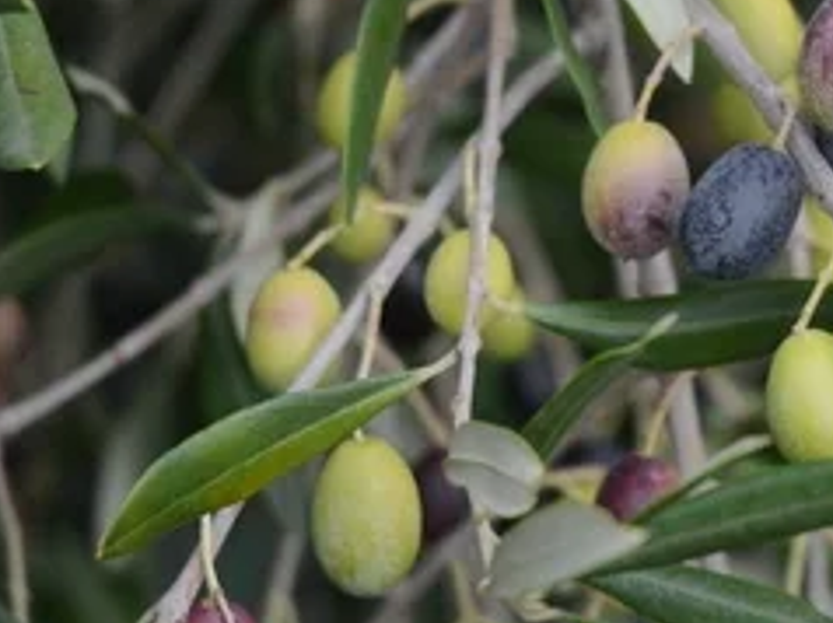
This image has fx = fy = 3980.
[request] does the camera sit more than 40 in from the green leaf at pixel column 250, row 456
(Y/N)
[reply] N
[request] Quick one: depth of the ripening olive at pixel column 365, row 516? In inches, please. Tell me briefly.
[reply] Roughly 20.7 in from the viewpoint.
[request] Less than 9.6 in from the camera: is that where the spot at pixel column 285, row 323 is? (Y/N)
[reply] N
[request] How far from the ripening olive at pixel column 365, row 516 is the green leaf at pixel column 250, row 456? In inches, please. Tell me briefly.
[reply] Approximately 0.7 in.
[request] I want to know how far the spot at pixel column 750, row 484 is from the camera. In inches, please. Tell me briefly.
[reply] 20.1 in from the camera.
